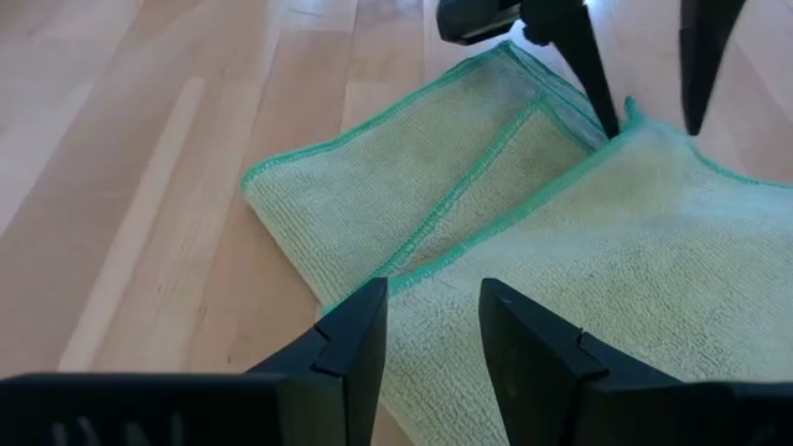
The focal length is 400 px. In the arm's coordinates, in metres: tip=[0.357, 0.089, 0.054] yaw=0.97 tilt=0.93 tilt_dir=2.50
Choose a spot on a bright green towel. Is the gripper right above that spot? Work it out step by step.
Bright green towel: pixel (642, 242)
Going straight down, the gripper lands at: (418, 356)
Error right in the picture ≈ 0.111 m
Error up in the picture ≈ 0.056 m
Picture right, in the arm's axes = (cos(yaw), sin(yaw)) = (cos(0.97), sin(0.97)) = (0.565, 0.825)
Picture up, in the arm's axes = (-sin(yaw), cos(yaw)) = (-0.825, 0.565)
Move = error right * picture right + error up * picture up = 0.111 * (0.565, 0.825) + 0.056 * (-0.825, 0.565) = (0.017, 0.123) m
Goal = tip + move = (0.357, 0.089) + (0.017, 0.123) = (0.374, 0.212) m
Distance to move = sqrt(0.017^2 + 0.123^2) = 0.124 m
Lined up (within 0.02 m)? 0.124 >= 0.02, so no
